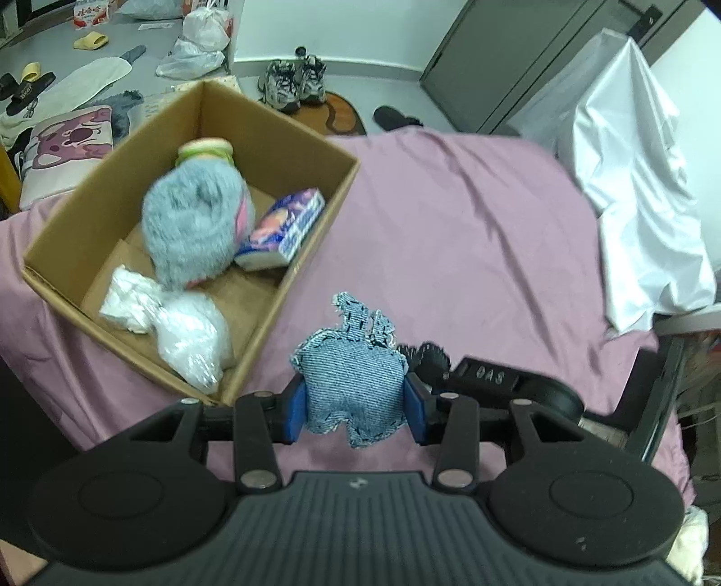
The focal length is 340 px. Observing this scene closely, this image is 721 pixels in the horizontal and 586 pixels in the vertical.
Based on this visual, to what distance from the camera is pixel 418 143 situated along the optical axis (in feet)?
1.266

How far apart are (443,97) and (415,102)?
5.84 inches

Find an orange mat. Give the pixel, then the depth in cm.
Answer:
[342,112], 102.3 cm

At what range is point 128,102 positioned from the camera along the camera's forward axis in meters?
0.741

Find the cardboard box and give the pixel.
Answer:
(254, 331)

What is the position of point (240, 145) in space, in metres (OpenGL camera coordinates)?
(-0.095, 0.128, -0.242)

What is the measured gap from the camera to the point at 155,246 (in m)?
0.184

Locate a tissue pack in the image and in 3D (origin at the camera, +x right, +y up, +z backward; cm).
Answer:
(283,227), at (-5.0, 5.0, -22.3)

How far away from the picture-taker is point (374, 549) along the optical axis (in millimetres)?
42

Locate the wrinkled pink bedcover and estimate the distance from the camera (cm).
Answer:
[473, 235], 35.3 cm

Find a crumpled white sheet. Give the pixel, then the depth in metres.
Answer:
[631, 189], 0.504 metres

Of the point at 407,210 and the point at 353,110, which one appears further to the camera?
the point at 353,110

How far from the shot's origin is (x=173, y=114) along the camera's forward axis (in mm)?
190

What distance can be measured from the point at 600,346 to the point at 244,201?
44.0 centimetres

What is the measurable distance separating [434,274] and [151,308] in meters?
0.245

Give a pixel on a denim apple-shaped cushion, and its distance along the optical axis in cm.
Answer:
(354,383), 12.7 cm

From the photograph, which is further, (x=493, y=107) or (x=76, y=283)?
(x=493, y=107)

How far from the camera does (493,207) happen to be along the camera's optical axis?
36.9 centimetres

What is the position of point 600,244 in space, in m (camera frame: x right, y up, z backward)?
(0.411, 0.095, -0.451)

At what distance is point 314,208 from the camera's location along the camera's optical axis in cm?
24.5

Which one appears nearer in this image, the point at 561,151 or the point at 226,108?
the point at 226,108

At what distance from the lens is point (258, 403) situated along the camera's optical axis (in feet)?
0.306

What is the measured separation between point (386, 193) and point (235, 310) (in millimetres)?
196
